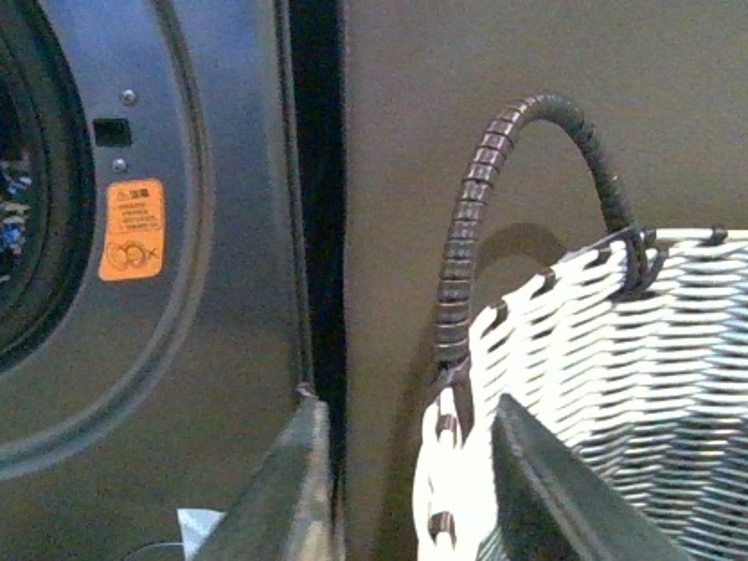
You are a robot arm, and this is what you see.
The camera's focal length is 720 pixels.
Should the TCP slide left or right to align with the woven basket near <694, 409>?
I'd say right.
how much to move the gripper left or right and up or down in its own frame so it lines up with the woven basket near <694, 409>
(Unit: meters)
Shift 0.186 m right and 0.195 m down.
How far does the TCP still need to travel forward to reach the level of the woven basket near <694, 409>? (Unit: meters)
That'd be 0.215 m.
